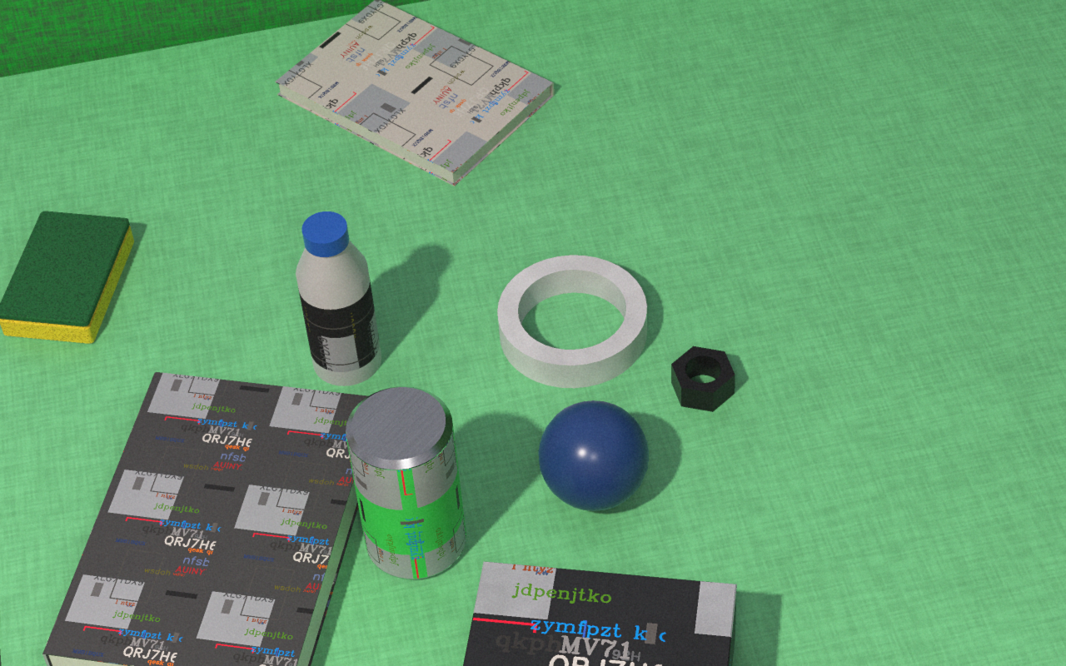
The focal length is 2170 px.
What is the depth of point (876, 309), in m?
1.540
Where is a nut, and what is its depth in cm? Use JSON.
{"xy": [703, 366], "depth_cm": 150.0}
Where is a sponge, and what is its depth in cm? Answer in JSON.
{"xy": [66, 277], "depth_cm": 156.6}
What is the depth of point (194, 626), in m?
1.351
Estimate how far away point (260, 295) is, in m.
1.579
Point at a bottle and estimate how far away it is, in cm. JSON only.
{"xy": [337, 302], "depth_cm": 145.3}
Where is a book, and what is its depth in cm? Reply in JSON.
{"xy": [415, 91], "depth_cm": 169.8}
